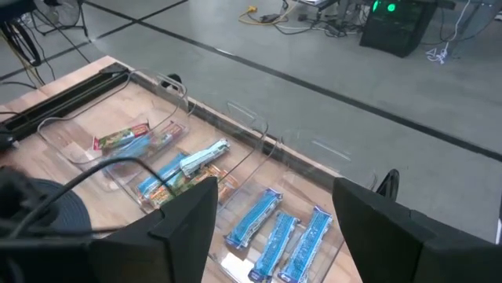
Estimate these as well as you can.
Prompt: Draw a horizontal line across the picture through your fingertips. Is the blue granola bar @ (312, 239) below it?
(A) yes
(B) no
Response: (A) yes

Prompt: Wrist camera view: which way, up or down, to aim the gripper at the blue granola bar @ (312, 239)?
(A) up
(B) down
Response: (B) down

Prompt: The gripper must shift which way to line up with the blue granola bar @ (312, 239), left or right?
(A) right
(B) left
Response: (A) right

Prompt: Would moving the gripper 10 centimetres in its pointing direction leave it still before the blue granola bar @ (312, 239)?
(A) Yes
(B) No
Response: (A) Yes

